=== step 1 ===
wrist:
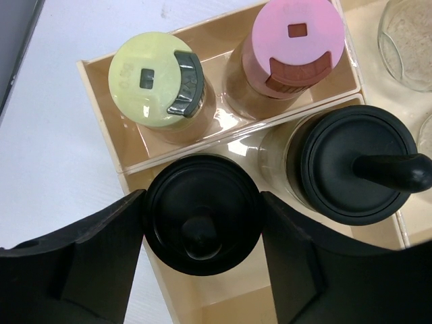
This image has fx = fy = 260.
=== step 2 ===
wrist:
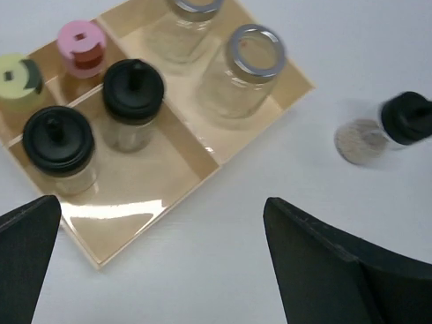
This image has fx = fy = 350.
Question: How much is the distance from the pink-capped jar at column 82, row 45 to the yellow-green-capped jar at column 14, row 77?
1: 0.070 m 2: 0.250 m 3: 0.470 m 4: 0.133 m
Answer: 1: 0.070 m

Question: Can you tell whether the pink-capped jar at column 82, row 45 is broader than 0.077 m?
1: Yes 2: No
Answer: 2: No

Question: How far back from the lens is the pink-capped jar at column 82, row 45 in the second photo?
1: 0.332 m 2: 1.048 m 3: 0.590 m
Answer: 1: 0.332 m

